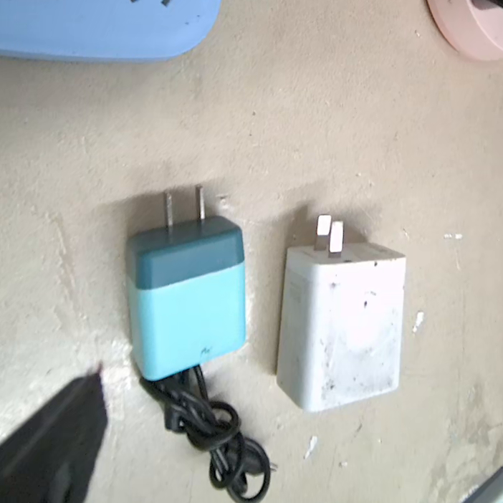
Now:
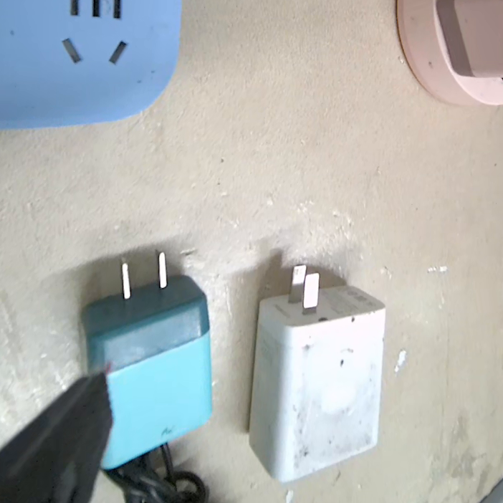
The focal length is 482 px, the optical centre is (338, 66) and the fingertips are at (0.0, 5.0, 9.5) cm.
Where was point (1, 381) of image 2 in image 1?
[55, 299]
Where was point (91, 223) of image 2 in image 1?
[137, 161]
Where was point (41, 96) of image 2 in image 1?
[103, 28]
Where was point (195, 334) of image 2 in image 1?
[231, 262]
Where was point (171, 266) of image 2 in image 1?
[208, 205]
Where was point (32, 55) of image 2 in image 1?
out of view
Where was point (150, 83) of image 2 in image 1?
[196, 26]
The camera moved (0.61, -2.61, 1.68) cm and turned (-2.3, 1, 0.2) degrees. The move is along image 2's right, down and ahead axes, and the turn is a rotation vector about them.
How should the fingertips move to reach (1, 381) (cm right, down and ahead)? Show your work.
Same point in image 1: (55, 299)
Lens distortion: small
Without the rotation = (55, 299) rotated by (2.3, -1, -0.2) degrees = (50, 279)
Parallax in y = 279 − 381 = -102 px
Pixels from centre = 279 − 66 = 213 px
Depth = (focal length × move down − pixels from centre × move ahead) / parallax = (482 × (-2.61) − 213 × 1.68) / (-102) = (-1258.02 − 357.84) / (-102) = -1615.86 / (-102) = 15.8 cm
Right of the camera ≈ -11.0 cm
Down from the camera ≈ 9.7 cm
Offset = (right, down, depth) − fingertips = (-11.0, 9.7, 15.8) − (0.0, 5.0, 9.5) = (-11.0, 4.7, 6.3) cm
If I closed now, would that point be between the fingertips? no
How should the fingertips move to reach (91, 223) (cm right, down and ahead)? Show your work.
Same point in image 1: (137, 161)
Lens distortion: small
Without the rotation = (137, 161) rotated by (2.3, -1, -0.2) degrees = (129, 142)
Parallax in y = 142 − 223 = -81 px
Pixels from centre = 142 − 66 = 76 px
Depth = (focal length × move down − pixels from centre × move ahead) / parallax = (482 × (-2.61) − 76 × 1.68) / (-81) = (-1258.02 − 127.68) / (-81) = -1385.7 / (-81) = 17.1 cm
Right of the camera ≈ -8.7 cm
Down from the camera ≈ 5.3 cm
Offset = (right, down, depth) − fingertips = (-8.7, 5.3, 17.1) − (0.0, 5.0, 9.5) = (-8.7, 0.3, 7.6) cm
If I closed now, would that point be between the fingertips? no
